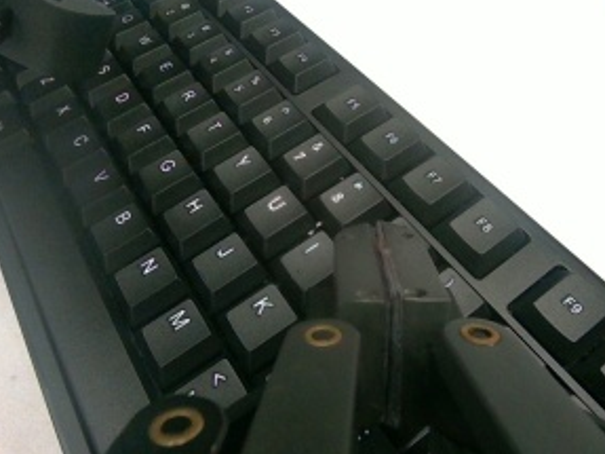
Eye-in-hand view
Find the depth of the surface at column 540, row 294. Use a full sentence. In this image, the depth of the surface at column 540, row 294 is roughly 105 millimeters.
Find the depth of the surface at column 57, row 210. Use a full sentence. In this image, the depth of the surface at column 57, row 210 is roughly 141 millimeters.
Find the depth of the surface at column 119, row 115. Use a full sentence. In this image, the depth of the surface at column 119, row 115 is roughly 157 millimeters.
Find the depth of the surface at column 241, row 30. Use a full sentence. In this image, the depth of the surface at column 241, row 30 is roughly 174 millimeters.
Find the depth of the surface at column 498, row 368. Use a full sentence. In this image, the depth of the surface at column 498, row 368 is roughly 58 millimeters.
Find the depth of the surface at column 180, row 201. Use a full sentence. In this image, the depth of the surface at column 180, row 201 is roughly 135 millimeters.
